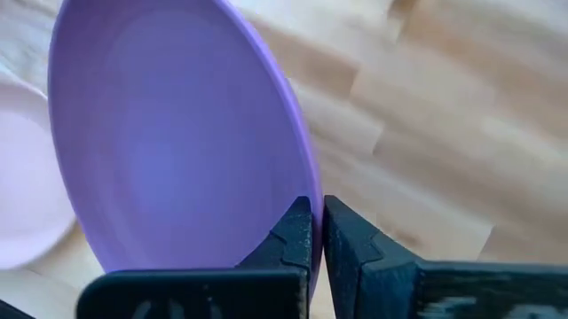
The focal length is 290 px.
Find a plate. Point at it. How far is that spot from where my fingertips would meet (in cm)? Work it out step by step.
Where the fingertips would meet: at (316, 209), depth ≈ 10.9 cm
Plate: at (36, 211), depth ≈ 32.1 cm
Ahead = object depth − fingertip depth = 32.1 − 10.9 = 21.2 cm
Right of the fingertips ≈ -29.6 cm
Down from the fingertips ≈ 3.9 cm
Total distance = √(ahead² + right² + down²) = √(21.2² + (-29.6)² + 3.9²) = 36.6 cm
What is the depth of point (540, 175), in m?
0.289
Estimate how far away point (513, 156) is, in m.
0.291
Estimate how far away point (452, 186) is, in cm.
29.4
